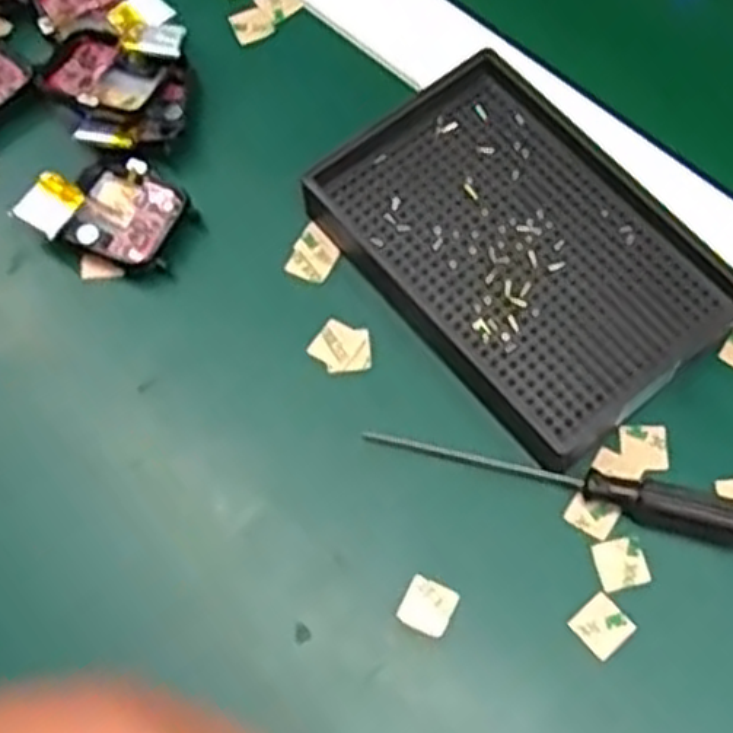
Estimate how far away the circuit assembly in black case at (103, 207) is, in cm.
37.5
